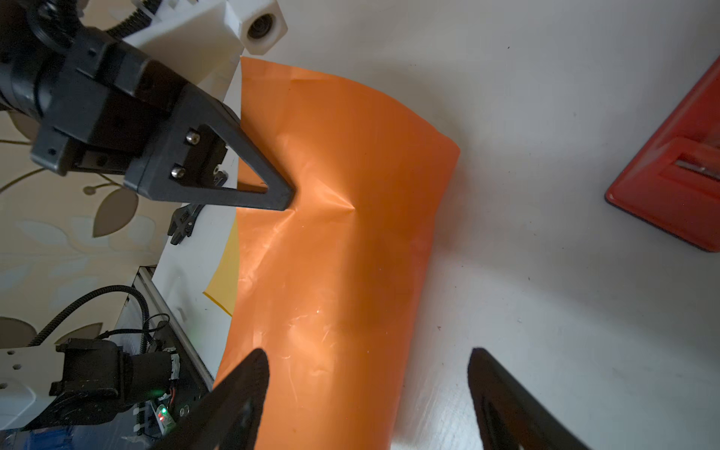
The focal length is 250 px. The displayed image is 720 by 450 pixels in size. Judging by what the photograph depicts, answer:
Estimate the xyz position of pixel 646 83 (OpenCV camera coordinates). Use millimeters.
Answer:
(205, -94, 185)

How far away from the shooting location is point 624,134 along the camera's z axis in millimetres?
184

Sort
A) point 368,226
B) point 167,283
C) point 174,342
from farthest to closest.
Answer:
point 167,283
point 174,342
point 368,226

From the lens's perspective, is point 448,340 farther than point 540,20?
No

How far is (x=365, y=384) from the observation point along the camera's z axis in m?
0.156

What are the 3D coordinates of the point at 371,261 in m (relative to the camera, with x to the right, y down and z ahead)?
(0.002, 0.025, 0.157)

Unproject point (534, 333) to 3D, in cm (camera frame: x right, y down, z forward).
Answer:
(12.3, 8.0, 18.6)

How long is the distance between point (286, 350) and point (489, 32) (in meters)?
0.331

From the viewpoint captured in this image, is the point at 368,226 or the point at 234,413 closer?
the point at 234,413

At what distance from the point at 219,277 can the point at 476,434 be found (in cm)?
40.7

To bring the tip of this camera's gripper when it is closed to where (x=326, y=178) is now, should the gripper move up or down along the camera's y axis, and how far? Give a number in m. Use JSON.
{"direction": "up", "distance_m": 0.073}

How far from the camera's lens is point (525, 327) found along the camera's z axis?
7.46 inches

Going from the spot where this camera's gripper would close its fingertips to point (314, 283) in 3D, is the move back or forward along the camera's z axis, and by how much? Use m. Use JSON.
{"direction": "forward", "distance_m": 0.058}

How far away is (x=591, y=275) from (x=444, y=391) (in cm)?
13.7

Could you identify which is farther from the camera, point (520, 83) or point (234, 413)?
point (520, 83)

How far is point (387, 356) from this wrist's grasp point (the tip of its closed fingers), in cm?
8.6

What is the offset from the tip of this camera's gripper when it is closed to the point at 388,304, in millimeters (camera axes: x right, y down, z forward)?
(15, 4, 76)

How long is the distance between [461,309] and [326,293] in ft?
0.418

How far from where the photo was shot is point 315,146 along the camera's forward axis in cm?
15.0

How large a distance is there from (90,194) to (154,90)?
1.921 ft

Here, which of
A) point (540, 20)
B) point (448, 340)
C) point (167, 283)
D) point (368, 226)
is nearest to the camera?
point (368, 226)

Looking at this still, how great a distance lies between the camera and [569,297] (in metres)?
0.180

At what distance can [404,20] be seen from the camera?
333mm

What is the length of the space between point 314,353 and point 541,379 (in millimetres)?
160

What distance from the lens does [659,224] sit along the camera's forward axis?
0.157 meters

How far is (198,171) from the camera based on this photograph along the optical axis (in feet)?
0.533

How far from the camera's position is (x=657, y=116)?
6.97 inches
